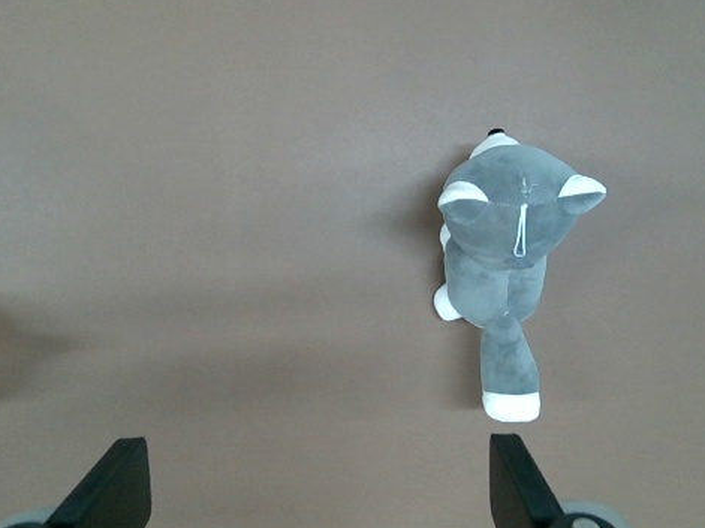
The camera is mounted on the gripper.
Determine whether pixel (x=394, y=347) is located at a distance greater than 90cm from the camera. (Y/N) N.
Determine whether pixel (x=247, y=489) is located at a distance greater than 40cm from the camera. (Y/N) Y.
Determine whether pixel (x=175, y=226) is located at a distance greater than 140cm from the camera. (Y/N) N.
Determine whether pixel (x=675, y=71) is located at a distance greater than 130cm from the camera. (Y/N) N.
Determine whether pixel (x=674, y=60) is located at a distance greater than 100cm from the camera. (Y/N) N.
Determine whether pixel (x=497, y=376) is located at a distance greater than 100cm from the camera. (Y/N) N.
